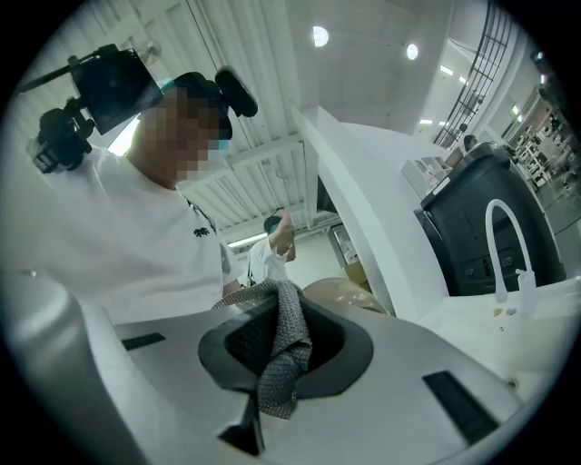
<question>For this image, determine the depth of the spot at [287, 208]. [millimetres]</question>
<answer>3115 millimetres</answer>
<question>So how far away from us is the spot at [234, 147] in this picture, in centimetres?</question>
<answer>158.1 centimetres</answer>
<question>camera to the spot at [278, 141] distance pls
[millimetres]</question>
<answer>1641 millimetres</answer>
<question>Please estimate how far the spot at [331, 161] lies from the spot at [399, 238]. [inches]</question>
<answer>27.2 inches</answer>
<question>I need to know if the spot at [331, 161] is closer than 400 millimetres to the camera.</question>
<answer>no</answer>
